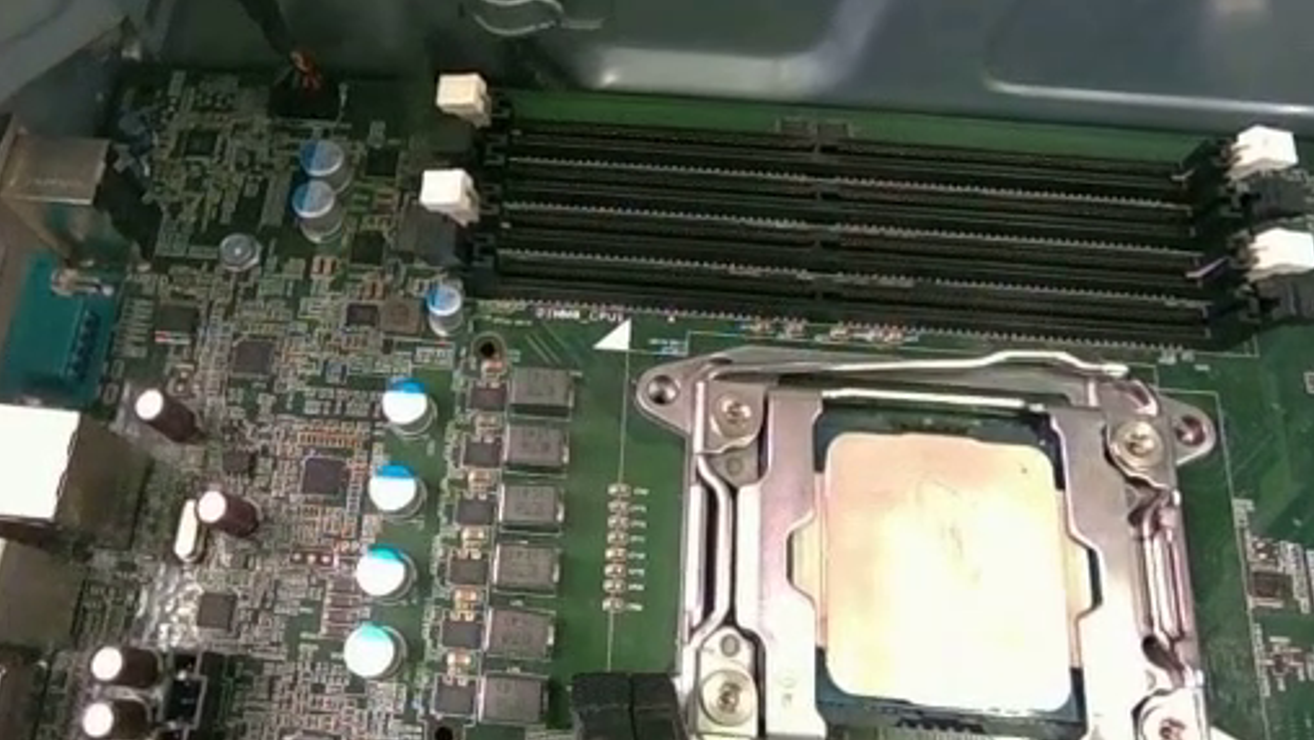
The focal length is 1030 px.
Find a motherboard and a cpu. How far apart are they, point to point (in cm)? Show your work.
Motherboard: pixel (521, 459), depth ≈ 17.4 cm
Cpu: pixel (945, 562), depth ≈ 16.6 cm
Gap across the image ≈ 7.1 cm
Depth gap = 17.4 − 16.6 = 0.8 cm
Straight-line distance = √(gap across the image² + depth gap²) = √(7.1² + 0.8²) = 7.1 cm
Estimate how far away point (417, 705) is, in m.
0.166
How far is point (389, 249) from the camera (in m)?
0.196
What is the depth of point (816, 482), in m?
0.173
